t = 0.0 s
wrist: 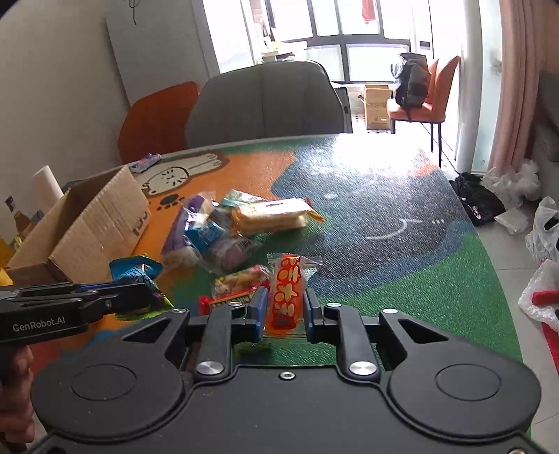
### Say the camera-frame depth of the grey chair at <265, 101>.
Around 71 centimetres.

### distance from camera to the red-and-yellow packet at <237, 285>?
Around 24 centimetres.

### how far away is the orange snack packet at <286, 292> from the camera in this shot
Around 13 centimetres.

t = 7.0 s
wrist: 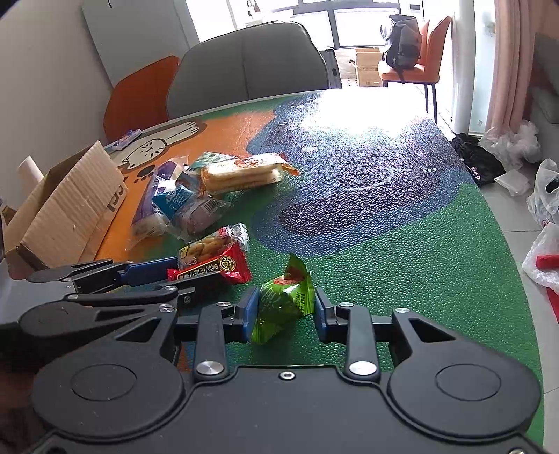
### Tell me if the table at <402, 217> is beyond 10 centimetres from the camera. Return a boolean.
True

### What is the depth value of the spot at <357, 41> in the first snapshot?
Around 237 centimetres.

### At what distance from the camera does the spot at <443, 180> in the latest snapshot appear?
Around 23 centimetres.

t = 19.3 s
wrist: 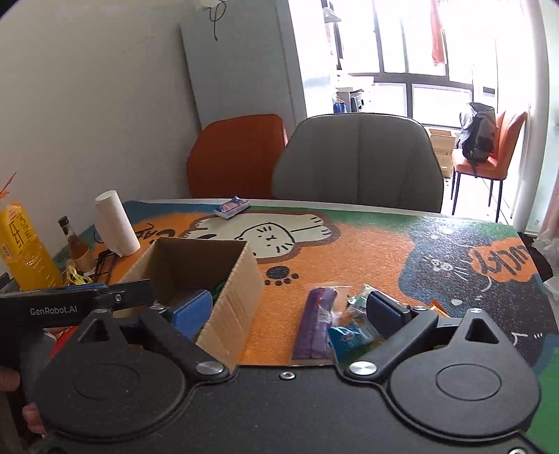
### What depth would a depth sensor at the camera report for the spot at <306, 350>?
Around 26 centimetres.

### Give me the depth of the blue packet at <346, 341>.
Around 26 centimetres.

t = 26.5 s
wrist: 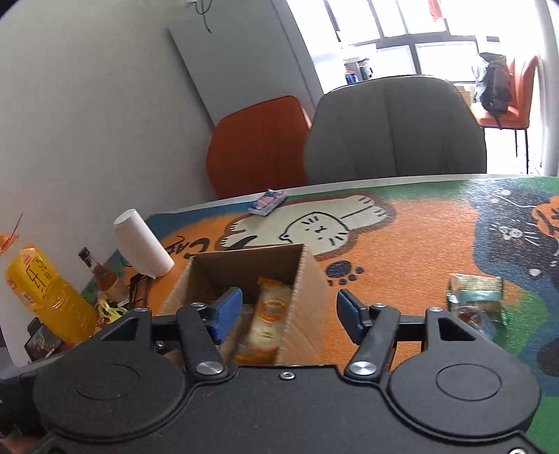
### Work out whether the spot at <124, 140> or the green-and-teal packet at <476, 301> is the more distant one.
The spot at <124, 140>.

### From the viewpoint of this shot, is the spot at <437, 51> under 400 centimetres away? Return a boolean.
True

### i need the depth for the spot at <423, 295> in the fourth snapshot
Around 27 centimetres.

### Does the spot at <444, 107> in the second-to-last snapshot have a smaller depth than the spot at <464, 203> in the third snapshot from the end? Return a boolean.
False

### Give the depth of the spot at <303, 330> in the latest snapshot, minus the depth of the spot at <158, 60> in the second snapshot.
-61 centimetres.

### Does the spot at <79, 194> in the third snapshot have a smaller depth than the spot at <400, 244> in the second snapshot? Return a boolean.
False

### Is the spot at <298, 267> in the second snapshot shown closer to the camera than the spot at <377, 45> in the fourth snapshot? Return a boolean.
True

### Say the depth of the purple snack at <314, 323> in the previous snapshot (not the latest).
Around 29 centimetres.

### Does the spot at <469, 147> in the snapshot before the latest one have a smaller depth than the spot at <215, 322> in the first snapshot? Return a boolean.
False

